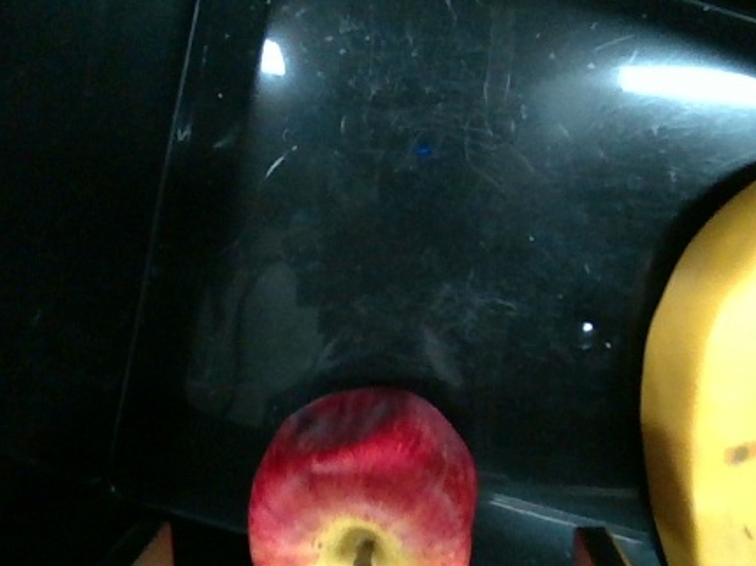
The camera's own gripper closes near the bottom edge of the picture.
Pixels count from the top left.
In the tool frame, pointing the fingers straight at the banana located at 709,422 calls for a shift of 9.5 cm right and 2.6 cm up.
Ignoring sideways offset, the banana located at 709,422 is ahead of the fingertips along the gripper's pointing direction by 3.4 cm.
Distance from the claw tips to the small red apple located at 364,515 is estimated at 1.7 cm.
